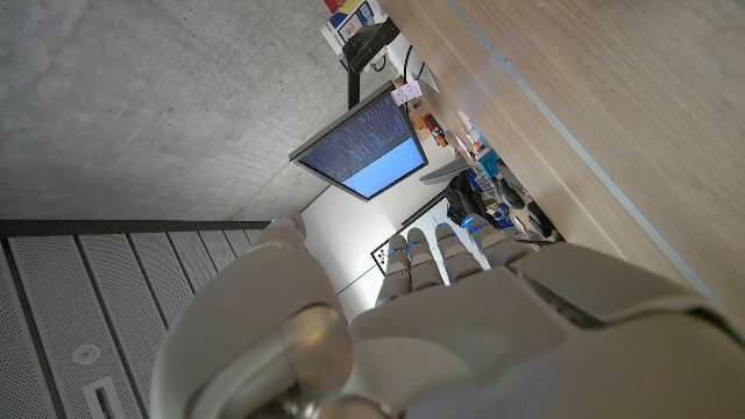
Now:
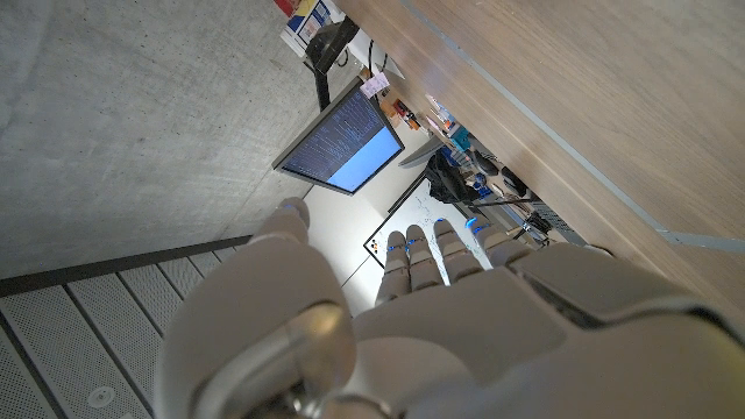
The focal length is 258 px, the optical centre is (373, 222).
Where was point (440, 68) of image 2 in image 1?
[479, 82]
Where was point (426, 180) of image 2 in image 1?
[445, 200]
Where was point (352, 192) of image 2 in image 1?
[367, 198]
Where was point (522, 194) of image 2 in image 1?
[546, 235]
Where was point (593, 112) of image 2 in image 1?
[668, 158]
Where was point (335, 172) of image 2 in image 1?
[353, 175]
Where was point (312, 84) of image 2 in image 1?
[346, 84]
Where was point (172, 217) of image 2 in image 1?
[189, 190]
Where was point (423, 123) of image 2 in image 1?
[451, 142]
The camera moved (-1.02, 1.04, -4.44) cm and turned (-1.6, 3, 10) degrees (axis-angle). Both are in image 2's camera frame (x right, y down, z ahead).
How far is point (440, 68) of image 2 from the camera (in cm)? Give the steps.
Match in image 1: (479, 82)
Lens distortion: small, but non-square pixels can throw off triangulation
Depth by eye ~ 45.8 cm
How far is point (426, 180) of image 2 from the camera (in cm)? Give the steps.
Match in image 1: (445, 200)
Lens distortion: small
Without the rotation = (445, 200) rotated by (1.6, -3, -10) degrees = (425, 182)
Disparity in y = 182 - 180 = 2 px, too small to triangulate
Depth by eye ~ 209.4 cm
